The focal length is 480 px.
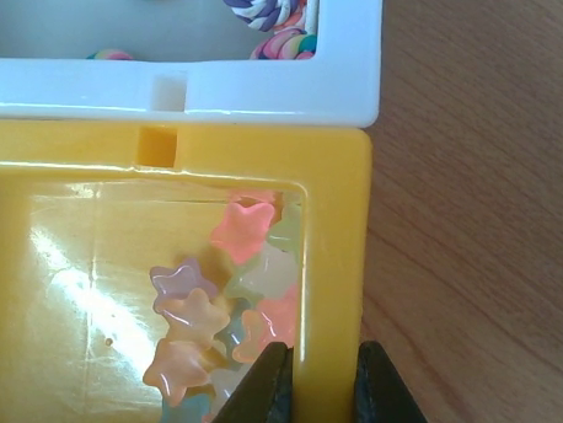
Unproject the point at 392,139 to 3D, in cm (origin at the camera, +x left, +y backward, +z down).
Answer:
(-3.5, -14.9, -2.3)

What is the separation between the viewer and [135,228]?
0.162 metres

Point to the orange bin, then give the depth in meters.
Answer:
(338, 249), 0.078 meters

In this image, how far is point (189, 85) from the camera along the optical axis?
8.2 cm

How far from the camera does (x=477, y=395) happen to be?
140 mm

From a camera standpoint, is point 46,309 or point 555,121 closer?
point 555,121

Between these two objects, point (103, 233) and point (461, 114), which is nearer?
point (461, 114)

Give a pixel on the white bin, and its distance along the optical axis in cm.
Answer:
[271, 89], 7.9 cm

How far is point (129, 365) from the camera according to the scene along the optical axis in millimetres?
162

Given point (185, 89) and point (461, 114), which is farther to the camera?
point (461, 114)

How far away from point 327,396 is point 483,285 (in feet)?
0.263

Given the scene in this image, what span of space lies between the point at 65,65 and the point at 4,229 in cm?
10.7

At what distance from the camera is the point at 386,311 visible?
14.7cm

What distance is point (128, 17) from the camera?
0.174 meters

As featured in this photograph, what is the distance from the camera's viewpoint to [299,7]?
143 mm

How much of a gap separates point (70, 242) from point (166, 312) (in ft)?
0.138

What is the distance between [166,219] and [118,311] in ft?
0.113

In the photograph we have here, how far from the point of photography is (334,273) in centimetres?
7.8

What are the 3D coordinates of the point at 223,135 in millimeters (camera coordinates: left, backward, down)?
(10, -80, -12)
